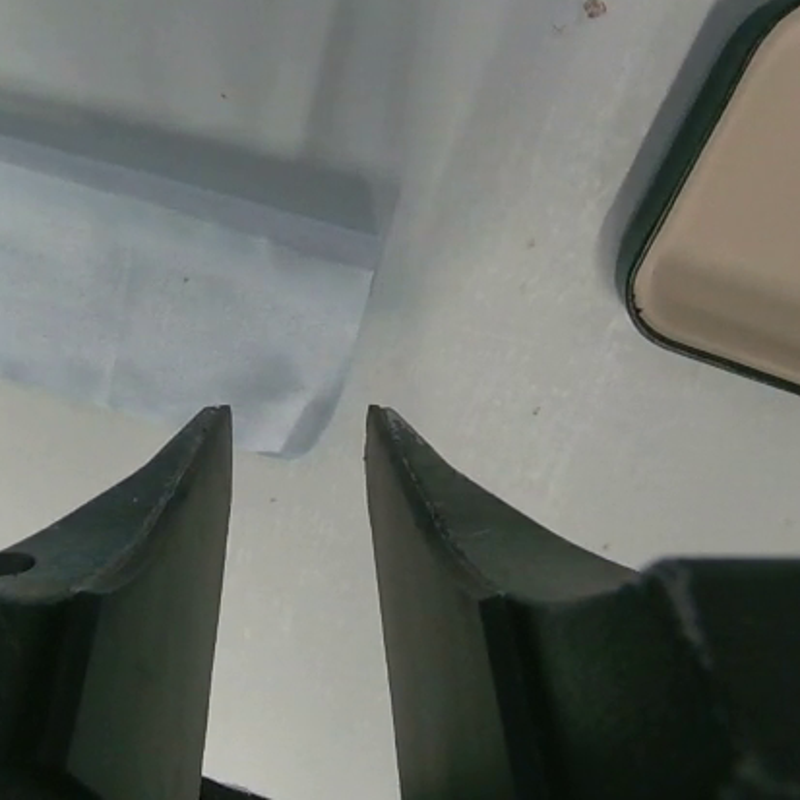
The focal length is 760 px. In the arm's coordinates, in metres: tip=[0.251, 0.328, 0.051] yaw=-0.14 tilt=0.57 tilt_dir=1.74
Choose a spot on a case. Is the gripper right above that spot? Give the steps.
Case: at (789, 241)
Where the gripper would land: (324, 365)
Offset right in the picture ~ 0.094 m
Offset up in the picture ~ 0.032 m
Picture right, in the arm's axes = (cos(yaw), sin(yaw)) = (cos(-0.14), sin(-0.14)) = (0.990, -0.140)
Picture up, in the arm's axes = (-sin(yaw), cos(yaw)) = (0.140, 0.990)
Move = offset right * picture right + offset up * picture up = 0.094 * (0.990, -0.140) + 0.032 * (0.140, 0.990) = (0.098, 0.019) m
New position = tip + move = (0.251, 0.328) + (0.098, 0.019) = (0.349, 0.347) m
Distance to move = sqrt(0.098**2 + 0.019**2) = 0.100 m
Lined up (within 0.02 m)? 0.100 >= 0.02, so no
